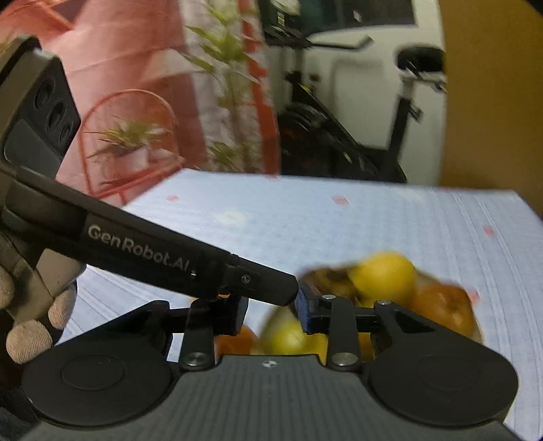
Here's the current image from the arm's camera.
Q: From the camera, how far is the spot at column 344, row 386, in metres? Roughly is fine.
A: 0.05 metres
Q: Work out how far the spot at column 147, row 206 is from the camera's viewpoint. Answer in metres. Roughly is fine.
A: 0.49 metres
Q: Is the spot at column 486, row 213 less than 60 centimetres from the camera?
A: Yes
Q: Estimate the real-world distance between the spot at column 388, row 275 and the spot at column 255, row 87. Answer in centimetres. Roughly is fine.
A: 108 centimetres
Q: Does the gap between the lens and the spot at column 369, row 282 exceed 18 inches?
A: No
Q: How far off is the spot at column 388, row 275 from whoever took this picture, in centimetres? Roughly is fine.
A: 18 centimetres
